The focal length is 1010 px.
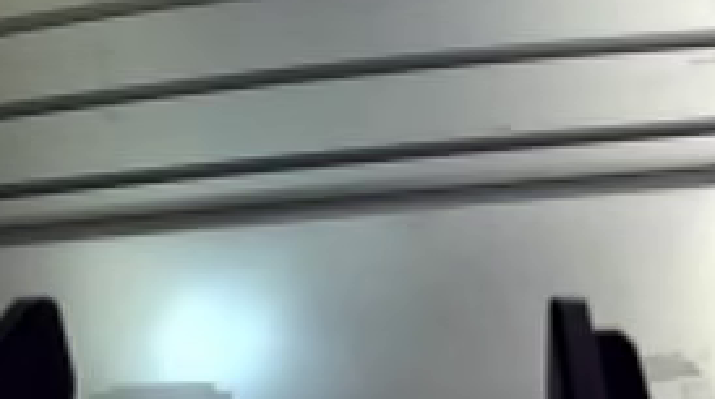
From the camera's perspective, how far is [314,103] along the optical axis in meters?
0.546

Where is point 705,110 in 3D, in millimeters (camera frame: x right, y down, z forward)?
(189, -49, 521)

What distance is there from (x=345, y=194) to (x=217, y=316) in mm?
110

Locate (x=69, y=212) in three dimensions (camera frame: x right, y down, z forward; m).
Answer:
(-0.176, 0.008, 0.592)

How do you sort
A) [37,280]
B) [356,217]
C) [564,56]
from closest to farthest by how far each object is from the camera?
[564,56], [356,217], [37,280]

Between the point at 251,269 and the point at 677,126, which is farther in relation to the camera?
the point at 251,269

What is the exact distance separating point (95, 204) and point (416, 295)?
0.199 metres

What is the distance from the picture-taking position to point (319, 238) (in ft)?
1.858

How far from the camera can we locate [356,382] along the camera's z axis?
60.1cm

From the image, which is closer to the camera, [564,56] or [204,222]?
[564,56]

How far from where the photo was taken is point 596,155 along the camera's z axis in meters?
0.541

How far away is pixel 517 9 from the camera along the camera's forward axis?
512 millimetres

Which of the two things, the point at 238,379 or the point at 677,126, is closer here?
the point at 677,126

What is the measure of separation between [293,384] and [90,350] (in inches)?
5.19

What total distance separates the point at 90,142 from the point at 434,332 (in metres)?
0.230

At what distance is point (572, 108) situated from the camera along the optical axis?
530 mm

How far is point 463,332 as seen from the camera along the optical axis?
0.580 m

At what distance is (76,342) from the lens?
61.3cm

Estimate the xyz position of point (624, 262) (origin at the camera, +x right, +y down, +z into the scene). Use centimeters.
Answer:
(15.0, 3.5, 54.9)

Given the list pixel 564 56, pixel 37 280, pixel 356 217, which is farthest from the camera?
pixel 37 280

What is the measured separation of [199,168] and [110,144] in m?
0.054

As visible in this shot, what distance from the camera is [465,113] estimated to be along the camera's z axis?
53.9 centimetres

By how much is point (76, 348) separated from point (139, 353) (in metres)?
0.042
